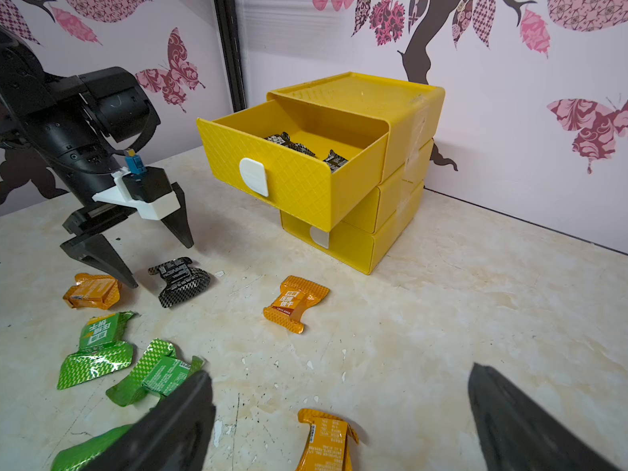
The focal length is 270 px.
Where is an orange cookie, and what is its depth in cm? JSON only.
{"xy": [91, 290], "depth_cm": 35.8}
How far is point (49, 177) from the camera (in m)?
0.58
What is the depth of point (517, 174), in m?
0.58
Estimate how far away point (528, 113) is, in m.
0.53
